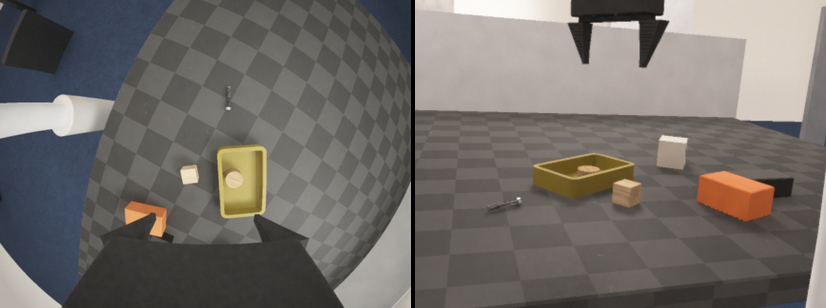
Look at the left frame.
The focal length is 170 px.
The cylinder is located 5.5 in from the end effector's fingertips.
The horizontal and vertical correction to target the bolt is 1.4 in to the right and 4.6 in up.
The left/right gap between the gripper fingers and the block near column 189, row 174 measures 1.0 in to the left.
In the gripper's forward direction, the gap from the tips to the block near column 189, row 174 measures 5.3 in.
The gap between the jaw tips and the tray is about 6.9 in.
